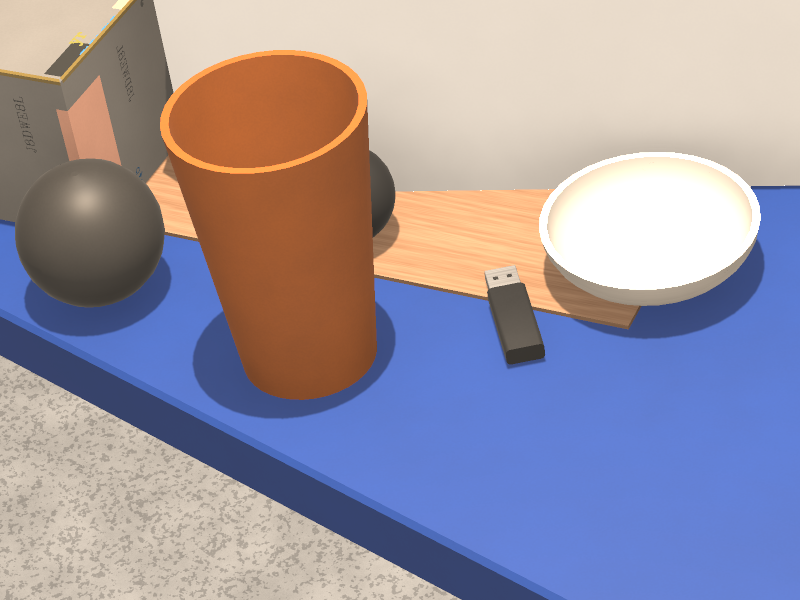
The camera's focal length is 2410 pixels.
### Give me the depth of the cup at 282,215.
0.811 meters.

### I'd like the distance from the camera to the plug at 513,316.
0.884 meters.

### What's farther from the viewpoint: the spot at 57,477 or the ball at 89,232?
The spot at 57,477.

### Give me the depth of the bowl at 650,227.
0.919 meters.

